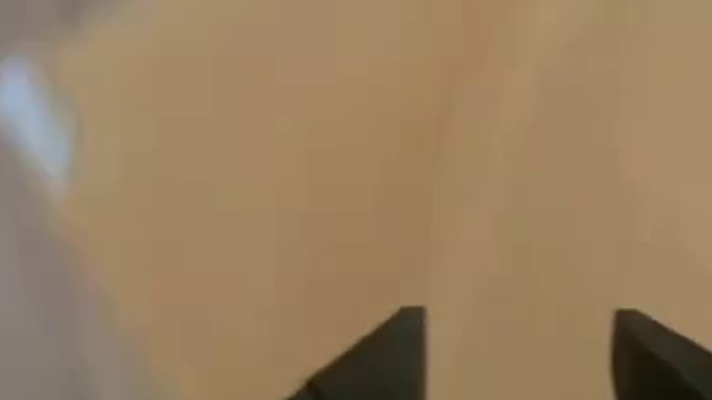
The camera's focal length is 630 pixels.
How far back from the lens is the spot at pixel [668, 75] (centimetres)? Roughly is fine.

20 centimetres.

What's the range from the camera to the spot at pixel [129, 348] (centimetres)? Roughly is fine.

22 centimetres.

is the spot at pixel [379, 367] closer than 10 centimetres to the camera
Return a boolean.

True

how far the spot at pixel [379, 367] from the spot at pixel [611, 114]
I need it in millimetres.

154 millimetres.

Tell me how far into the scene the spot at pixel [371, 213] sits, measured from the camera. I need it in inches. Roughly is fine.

8 inches.

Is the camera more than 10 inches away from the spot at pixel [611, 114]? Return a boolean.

False

